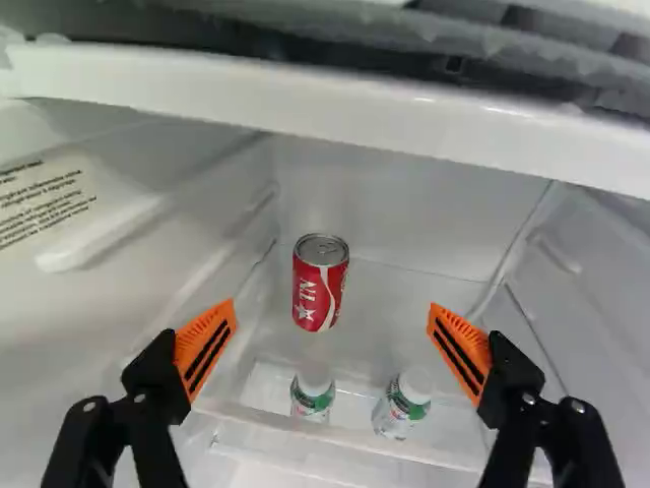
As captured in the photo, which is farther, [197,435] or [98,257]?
[197,435]

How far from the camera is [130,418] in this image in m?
0.09

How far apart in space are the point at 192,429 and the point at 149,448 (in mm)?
243

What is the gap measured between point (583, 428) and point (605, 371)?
0.21 m

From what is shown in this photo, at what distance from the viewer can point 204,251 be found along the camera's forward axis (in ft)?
0.73

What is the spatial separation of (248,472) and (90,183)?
377mm

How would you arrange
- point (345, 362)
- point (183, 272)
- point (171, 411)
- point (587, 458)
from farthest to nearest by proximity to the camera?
point (345, 362)
point (183, 272)
point (171, 411)
point (587, 458)

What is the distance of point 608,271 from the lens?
0.23 m

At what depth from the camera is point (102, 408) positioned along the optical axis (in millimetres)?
98

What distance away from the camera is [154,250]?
0.17 m

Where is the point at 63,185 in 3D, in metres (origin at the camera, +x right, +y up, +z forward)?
(-0.124, 0.031, 0.107)

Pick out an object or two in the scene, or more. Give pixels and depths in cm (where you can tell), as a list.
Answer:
- printed label (45, 198)
- red can (320, 285): 24.1 cm
- shelf (396, 320): 46.5 cm

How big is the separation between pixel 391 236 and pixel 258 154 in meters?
0.23

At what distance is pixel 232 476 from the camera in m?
0.31

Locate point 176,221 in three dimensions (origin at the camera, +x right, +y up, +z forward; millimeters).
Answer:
(-120, 24, 181)

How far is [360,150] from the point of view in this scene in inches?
12.95

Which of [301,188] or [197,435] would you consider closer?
[197,435]

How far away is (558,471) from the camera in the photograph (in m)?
0.09
